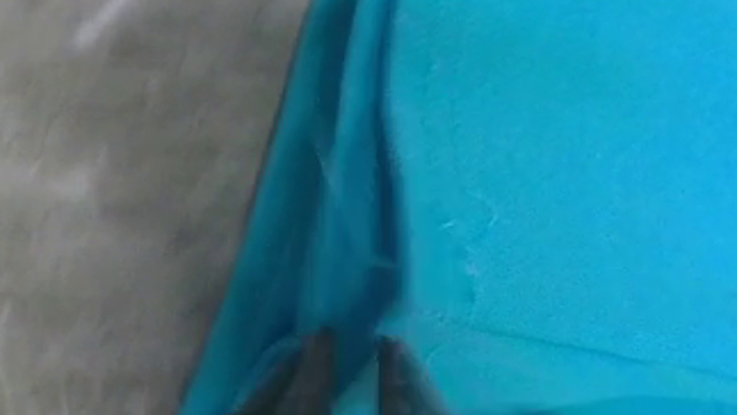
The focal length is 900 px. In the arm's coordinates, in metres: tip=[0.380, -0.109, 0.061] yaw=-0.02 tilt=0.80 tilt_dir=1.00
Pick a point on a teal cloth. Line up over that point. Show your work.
Teal cloth: pixel (665, 131)
Spot straight below the gripper: (259, 290)
Gap right in the image ≈ 0.111 m
Gap up in the image ≈ 0.030 m
Image right, in the arm's axes = (cos(yaw), sin(yaw)) = (cos(-0.02), sin(-0.02)) = (1.000, -0.020)
Image up, in the arm's axes = (-sin(yaw), cos(yaw)) = (0.020, 1.000)
Move = gap right * image right + gap up * image up = 0.111 * (1.000, -0.020) + 0.030 * (0.020, 1.000) = (0.112, 0.028) m
Goal = tip + move = (0.380, -0.109) + (0.112, 0.028) = (0.492, -0.081) m
Distance to move = sqrt(0.112^2 + 0.028^2) = 0.115 m
Lined up already (within 0.02 m)? 0.115 >= 0.02, so no
